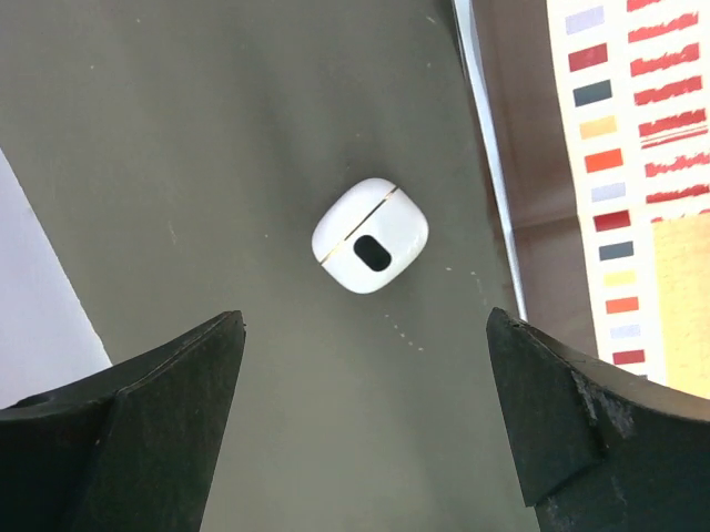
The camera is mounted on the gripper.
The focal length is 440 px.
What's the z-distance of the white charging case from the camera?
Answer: about 19.7 cm
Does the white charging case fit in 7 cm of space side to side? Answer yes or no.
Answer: yes
